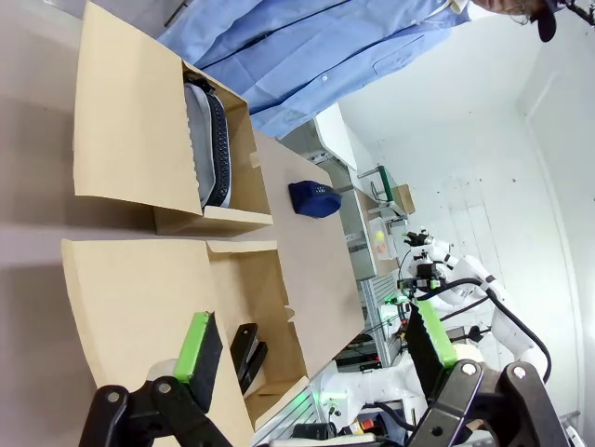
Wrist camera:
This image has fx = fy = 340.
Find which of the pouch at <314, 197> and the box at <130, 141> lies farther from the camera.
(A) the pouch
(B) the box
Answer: (A) the pouch
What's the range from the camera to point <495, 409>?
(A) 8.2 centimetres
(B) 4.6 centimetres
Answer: (A) 8.2 centimetres
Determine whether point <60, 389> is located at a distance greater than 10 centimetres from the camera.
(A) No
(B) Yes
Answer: (B) Yes
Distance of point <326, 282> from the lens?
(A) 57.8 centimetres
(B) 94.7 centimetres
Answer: (B) 94.7 centimetres
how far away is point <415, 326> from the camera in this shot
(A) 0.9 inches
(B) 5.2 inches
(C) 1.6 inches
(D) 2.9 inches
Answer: (B) 5.2 inches
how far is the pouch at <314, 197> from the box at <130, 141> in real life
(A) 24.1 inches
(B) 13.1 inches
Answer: (A) 24.1 inches
